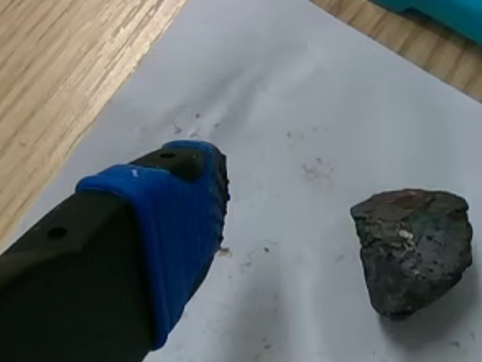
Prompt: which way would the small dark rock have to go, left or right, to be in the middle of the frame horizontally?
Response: Left

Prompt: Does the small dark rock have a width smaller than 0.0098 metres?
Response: No

